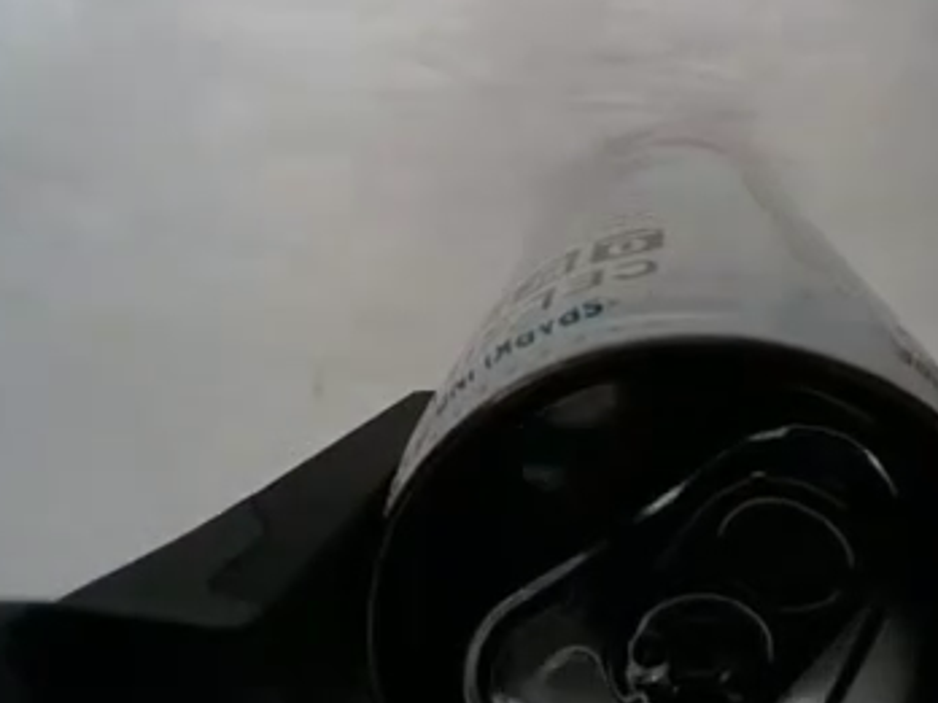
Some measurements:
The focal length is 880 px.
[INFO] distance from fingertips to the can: 0.046 m
